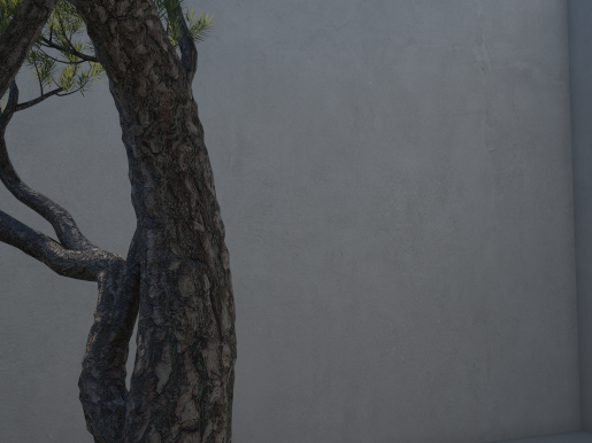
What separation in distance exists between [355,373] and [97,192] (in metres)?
1.47

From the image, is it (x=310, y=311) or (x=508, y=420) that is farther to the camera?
(x=508, y=420)

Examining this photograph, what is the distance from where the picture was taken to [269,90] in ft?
15.5

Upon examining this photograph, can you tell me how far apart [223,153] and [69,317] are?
3.21 feet

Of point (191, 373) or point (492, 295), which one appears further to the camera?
point (492, 295)

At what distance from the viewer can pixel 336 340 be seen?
188 inches

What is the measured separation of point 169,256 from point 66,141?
2.99 m

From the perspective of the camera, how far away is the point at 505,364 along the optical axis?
17.0ft

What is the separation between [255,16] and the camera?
4700 millimetres

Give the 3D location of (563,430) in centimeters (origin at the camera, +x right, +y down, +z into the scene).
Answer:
(142, 112, 530)

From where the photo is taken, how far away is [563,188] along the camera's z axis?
5385mm

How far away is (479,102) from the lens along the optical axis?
519cm

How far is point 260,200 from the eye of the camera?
466cm

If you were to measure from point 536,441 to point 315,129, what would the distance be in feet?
6.34

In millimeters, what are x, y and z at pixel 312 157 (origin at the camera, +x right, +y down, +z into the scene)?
(77, -299, 4779)

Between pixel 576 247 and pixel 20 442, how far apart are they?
297cm

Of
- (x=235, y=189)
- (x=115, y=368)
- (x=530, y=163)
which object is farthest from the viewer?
(x=530, y=163)

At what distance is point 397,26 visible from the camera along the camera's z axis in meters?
5.01

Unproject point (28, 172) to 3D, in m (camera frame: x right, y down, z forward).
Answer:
(-1.08, -0.20, 4.25)

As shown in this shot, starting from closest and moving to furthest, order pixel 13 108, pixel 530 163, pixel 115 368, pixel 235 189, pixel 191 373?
1. pixel 191 373
2. pixel 115 368
3. pixel 13 108
4. pixel 235 189
5. pixel 530 163

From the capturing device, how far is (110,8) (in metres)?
1.45

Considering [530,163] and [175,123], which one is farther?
[530,163]

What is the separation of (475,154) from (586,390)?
1406 millimetres
